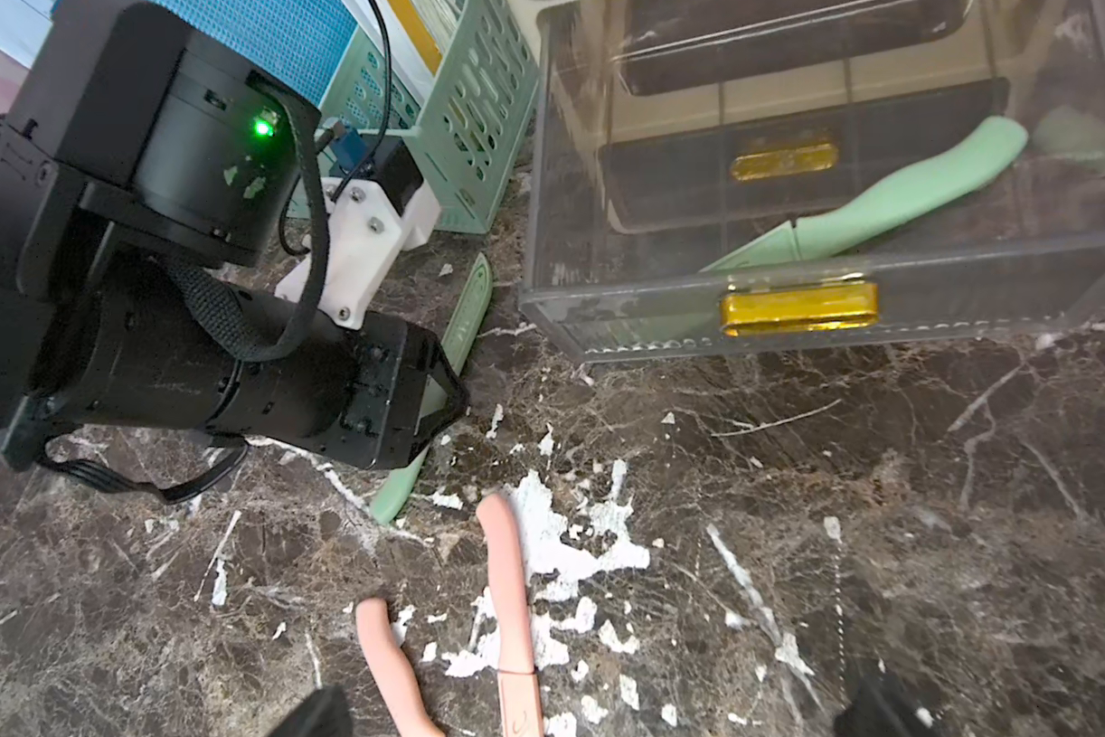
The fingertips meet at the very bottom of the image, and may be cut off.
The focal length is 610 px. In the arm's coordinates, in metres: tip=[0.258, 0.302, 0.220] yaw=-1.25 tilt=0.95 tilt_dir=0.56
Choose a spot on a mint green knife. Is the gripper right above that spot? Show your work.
Mint green knife: pixel (476, 292)
Where the gripper would land: (744, 708)
Gap right in the image ~ -0.147 m
Gap up in the image ~ 0.226 m
Image right, in the arm's axes = (cos(yaw), sin(yaw)) = (cos(-1.25), sin(-1.25)) = (0.315, -0.949)
Image up, in the arm's axes = (-sin(yaw), cos(yaw)) = (0.949, 0.315)
Move = gap right * image right + gap up * image up = -0.147 * (0.315, -0.949) + 0.226 * (0.949, 0.315) = (0.168, 0.211) m
Goal = tip + move = (0.258, 0.302) + (0.168, 0.211) = (0.426, 0.513) m
Length of the move = sqrt(0.168**2 + 0.211**2) = 0.270 m
Lined up (within 0.02 m)? 0.270 >= 0.02, so no
